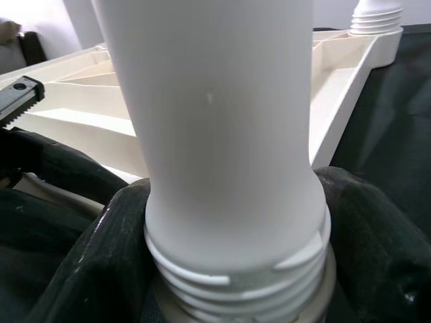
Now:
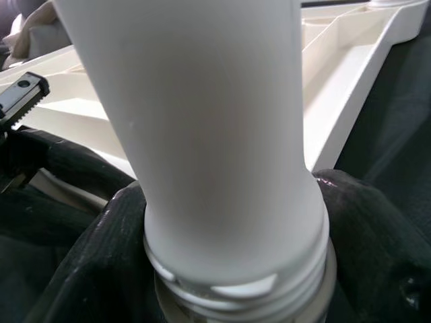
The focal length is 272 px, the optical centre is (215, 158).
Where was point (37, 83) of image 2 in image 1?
[33, 87]
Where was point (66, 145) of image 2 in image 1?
[61, 147]
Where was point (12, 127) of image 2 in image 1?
[4, 127]
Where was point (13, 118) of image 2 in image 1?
[7, 118]
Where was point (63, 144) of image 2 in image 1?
[58, 146]
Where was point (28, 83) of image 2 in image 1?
[24, 86]
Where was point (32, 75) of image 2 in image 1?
[29, 79]
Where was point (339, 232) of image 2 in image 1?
on the gripper
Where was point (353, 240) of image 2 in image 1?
on the gripper
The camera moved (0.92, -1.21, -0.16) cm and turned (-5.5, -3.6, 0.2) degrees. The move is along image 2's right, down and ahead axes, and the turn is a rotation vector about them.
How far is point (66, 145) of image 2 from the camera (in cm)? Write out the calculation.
Same point in image 1: (61, 147)
Lens distortion: small
Without the rotation = (61, 147) rotated by (5.5, 3.6, -0.2) degrees = (82, 122)
Disparity in y = 122 - 145 = -23 px
Pixels from centre = 122 - 158 = -36 px
Depth = (focal length · move down - pixels from centre · move ahead) / disparity = (272 · (-1.21) - (-36) · (-0.16)) / (-23) = (-329.12 - 5.76) / (-23) = -334.88 / (-23) = 14.6 cm
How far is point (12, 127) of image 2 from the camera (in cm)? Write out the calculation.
Same point in image 1: (4, 127)
Lens distortion: small
Without the rotation = (4, 127) rotated by (5.5, 3.6, -0.2) degrees = (27, 103)
Disparity in y = 103 - 127 = -24 px
Pixels from centre = 103 - 158 = -55 px
Depth = (focal length · move down - pixels from centre · move ahead) / disparity = (272 · (-1.21) - (-55) · (-0.16)) / (-24) = (-329.12 - 8.8) / (-24) = -337.92 / (-24) = 14.1 cm
